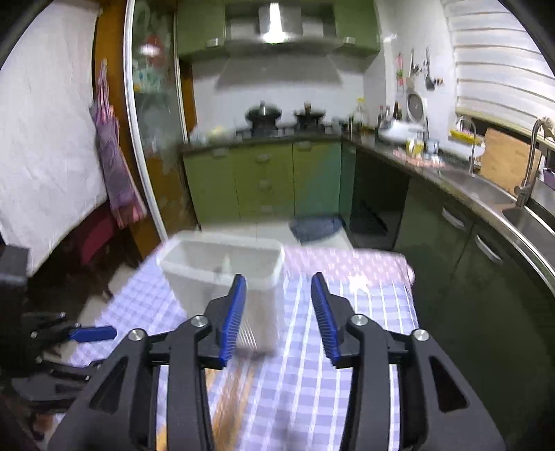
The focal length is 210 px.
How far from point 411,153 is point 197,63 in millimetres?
2007

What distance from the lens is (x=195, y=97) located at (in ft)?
5.616

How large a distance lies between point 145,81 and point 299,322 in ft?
4.870

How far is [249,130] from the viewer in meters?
1.780

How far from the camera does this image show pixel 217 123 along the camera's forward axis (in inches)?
73.51

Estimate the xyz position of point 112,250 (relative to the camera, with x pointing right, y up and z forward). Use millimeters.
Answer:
(-1169, -151, 1196)

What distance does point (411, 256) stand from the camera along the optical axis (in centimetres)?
82.4

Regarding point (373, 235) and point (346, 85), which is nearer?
point (373, 235)

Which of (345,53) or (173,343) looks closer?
(173,343)

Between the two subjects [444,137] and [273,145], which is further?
[273,145]

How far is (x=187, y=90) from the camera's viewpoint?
1560mm

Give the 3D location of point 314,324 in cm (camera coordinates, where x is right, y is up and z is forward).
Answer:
(6.2, -15.1, 31.1)

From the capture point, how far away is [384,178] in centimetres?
100.1

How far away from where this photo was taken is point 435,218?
638 millimetres

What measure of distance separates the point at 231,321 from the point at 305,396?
0.228m

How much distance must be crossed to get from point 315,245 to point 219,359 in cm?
163.5

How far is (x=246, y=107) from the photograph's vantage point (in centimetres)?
180.8
